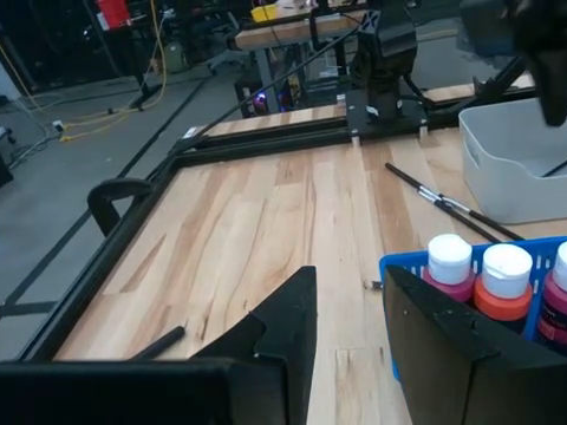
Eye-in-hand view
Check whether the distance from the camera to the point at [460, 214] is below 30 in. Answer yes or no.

Yes

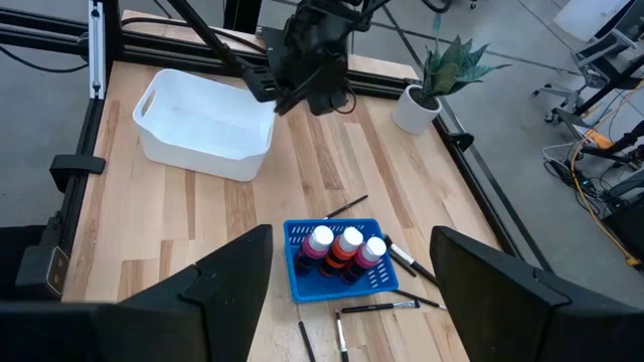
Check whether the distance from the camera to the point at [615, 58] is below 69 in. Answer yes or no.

No

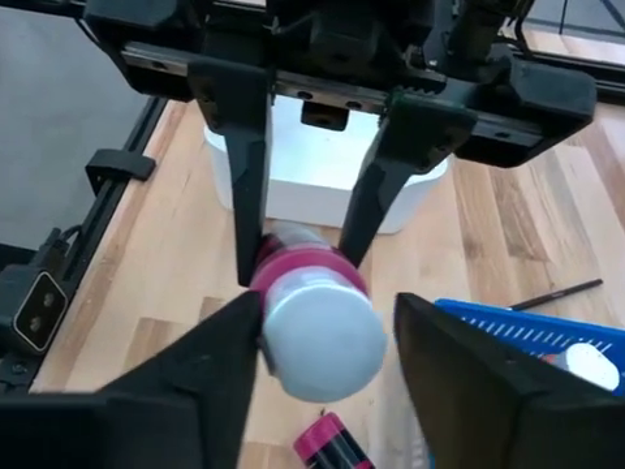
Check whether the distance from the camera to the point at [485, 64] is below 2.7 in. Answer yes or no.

No

